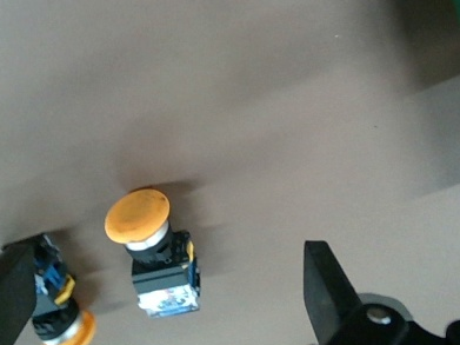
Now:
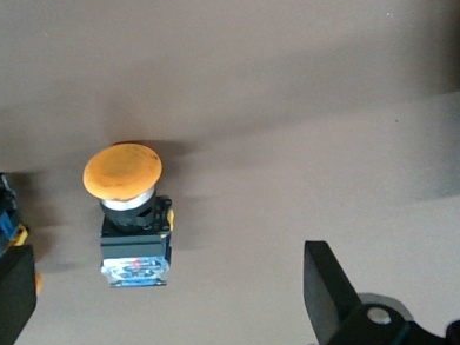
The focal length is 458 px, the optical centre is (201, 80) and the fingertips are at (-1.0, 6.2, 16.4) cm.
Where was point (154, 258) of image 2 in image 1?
[181, 288]
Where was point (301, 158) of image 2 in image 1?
[296, 175]
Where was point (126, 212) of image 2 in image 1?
[147, 251]
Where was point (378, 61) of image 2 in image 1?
[341, 78]
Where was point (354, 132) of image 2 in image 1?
[339, 143]
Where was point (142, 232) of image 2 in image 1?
[165, 266]
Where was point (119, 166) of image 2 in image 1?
[133, 212]
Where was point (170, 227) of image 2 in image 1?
[189, 258]
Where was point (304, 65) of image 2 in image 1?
[275, 94]
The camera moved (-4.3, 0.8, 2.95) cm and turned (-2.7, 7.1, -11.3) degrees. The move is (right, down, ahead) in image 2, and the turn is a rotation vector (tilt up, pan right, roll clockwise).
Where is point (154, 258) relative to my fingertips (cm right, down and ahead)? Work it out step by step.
Same point in image 1: (181, 288)
Lens distortion: small
Corrected for the turn = (181, 288) rotated by (2.7, -7.1, 11.3) degrees = (86, 253)
Parallax in x = 86 - 154 = -68 px
Pixels from centre = 86 - 201 = -115 px
Depth = (focal length * move right - pixels from centre * move ahead) / parallax = (458 * (-4.3) - (-115) * 2.95) / (-68) = (-1969.4 - (-339.25)) / (-68) = -1630.15 / (-68) = 24.0 cm
Right of the camera = (x - centre x) * depth / focal length = (154 - 201) * 24.0 / 458 = -2.5 cm
Down from the camera = (y - centre y) * depth / focal length = (258 - 80) * 24.0 / 458 = 9.3 cm
From the fingertips = (right, down, depth) - fingertips = (-2.5, 9.3, 24.0) - (-1.0, 6.2, 16.4) = (-1.5, 3.1, 7.6) cm
Between the fingers? no
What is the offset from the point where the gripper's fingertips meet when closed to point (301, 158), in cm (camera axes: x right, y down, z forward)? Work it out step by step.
Same point in image 1: (296, 175)
Lens distortion: small
Corrected for the turn = (296, 175) rotated by (2.7, -7.1, 11.3) degrees = (220, 162)
Parallax in x = 220 - 301 = -81 px
Pixels from centre = 220 - 201 = 19 px
Depth = (focal length * move right - pixels from centre * move ahead) / parallax = (458 * (-4.3) - 19 * 2.95) / (-81) = (-1969.4 - 56.05) / (-81) = -2025.45 / (-81) = 25.0 cm
Right of the camera = (x - centre x) * depth / focal length = (301 - 201) * 25.0 / 458 = 5.5 cm
Down from the camera = (y - centre y) * depth / focal length = (158 - 80) * 25.0 / 458 = 4.3 cm
From the fingertips = (right, down, depth) - fingertips = (5.5, 4.3, 25.0) - (-1.0, 6.2, 16.4) = (6.5, -1.9, 8.6) cm
Between the fingers? no
